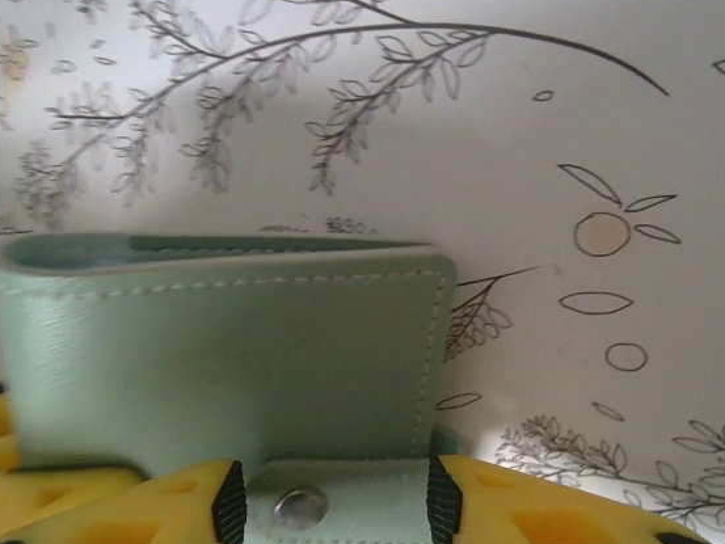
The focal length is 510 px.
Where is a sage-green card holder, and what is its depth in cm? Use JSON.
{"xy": [161, 354], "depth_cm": 8.6}
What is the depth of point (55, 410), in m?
0.089
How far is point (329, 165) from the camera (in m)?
0.107
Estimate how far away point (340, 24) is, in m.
0.098
